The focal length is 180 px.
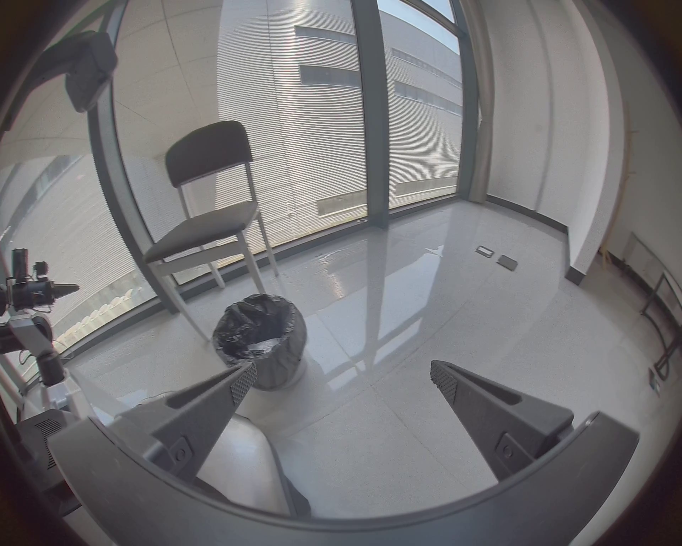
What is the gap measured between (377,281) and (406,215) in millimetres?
967

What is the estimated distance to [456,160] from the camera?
1.711 meters

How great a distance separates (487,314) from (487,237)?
823mm

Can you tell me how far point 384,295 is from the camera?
82.5 cm

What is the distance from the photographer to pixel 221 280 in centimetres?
93.1

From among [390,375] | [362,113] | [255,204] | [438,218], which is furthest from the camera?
[438,218]

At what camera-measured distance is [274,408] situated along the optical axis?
482mm

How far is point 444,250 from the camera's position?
1073 mm

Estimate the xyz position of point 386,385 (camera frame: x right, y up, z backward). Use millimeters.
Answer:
(147, -352, -520)

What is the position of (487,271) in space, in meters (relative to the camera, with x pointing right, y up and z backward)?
(0.832, 0.017, -0.863)

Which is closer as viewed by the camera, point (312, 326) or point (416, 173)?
point (312, 326)

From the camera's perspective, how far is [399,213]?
1.516m

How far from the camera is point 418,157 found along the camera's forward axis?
55.87 inches

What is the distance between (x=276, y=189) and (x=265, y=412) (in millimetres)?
1091

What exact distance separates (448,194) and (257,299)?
2.330 meters

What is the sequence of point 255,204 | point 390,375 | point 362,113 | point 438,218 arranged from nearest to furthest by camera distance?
point 390,375, point 255,204, point 362,113, point 438,218

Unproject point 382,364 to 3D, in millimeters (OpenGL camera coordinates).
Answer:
(141, -303, -578)

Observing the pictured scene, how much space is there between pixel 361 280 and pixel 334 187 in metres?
0.695

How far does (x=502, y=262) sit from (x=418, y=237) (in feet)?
1.920

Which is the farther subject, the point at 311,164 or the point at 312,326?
the point at 311,164

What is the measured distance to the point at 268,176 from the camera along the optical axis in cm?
93.7

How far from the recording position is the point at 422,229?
132.0 cm
